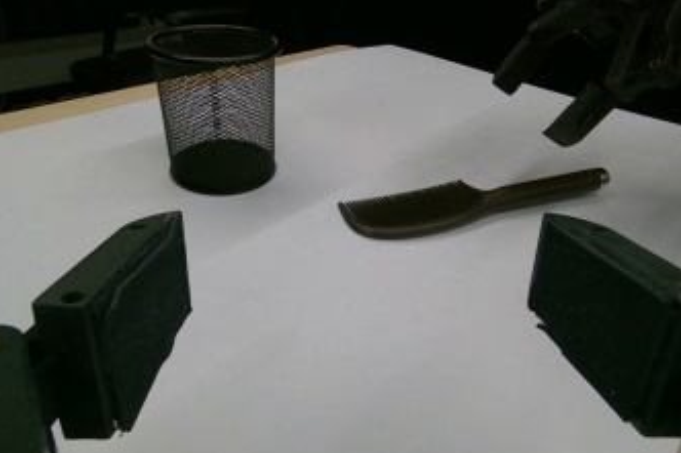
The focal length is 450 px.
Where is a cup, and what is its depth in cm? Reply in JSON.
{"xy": [214, 105], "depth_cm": 29.0}
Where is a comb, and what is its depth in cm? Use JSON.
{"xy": [431, 206], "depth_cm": 32.8}
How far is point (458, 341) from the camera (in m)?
0.237
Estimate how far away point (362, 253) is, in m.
0.290
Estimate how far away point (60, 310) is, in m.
0.067
